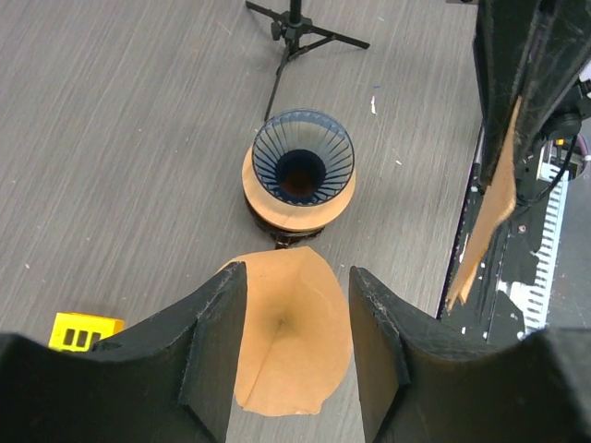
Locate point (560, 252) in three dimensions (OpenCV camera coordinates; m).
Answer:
(0.344, 0.040, 0.508)

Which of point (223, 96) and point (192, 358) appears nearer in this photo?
point (192, 358)

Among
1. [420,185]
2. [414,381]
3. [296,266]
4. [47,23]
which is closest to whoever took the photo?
[414,381]

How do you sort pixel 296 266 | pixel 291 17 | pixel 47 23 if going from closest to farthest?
pixel 296 266, pixel 291 17, pixel 47 23

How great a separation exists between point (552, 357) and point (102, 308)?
1.690 feet

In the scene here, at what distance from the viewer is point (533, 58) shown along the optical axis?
5.76 inches

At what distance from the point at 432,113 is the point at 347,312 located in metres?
0.39

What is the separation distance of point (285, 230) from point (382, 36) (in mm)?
349

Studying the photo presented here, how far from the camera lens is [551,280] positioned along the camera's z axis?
0.50m

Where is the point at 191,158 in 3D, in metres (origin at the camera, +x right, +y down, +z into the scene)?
(-0.135, -0.082, 0.524)

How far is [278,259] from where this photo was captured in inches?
11.13

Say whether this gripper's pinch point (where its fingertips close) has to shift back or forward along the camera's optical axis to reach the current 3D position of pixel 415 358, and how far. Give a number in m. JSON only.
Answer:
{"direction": "back", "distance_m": 0.083}

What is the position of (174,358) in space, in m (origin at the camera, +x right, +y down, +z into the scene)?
(-0.020, 0.023, 0.067)

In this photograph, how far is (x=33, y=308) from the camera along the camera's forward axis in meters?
0.47

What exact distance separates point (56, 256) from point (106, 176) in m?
0.11

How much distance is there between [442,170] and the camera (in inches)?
20.97

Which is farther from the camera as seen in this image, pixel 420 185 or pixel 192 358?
pixel 420 185

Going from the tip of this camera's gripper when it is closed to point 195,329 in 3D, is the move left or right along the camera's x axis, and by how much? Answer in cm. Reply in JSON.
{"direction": "left", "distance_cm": 2.2}

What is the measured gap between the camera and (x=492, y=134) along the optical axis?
0.17 m

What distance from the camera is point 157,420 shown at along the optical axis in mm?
61

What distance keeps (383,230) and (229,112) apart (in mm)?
259

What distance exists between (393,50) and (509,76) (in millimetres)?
468

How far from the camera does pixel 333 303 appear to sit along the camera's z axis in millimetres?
278

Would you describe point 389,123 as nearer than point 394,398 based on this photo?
No

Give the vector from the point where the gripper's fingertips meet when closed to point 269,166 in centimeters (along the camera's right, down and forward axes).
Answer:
(-2.6, -7.4, 25.2)

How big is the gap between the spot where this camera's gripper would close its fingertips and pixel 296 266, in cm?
14.4

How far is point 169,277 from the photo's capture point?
1.595 feet
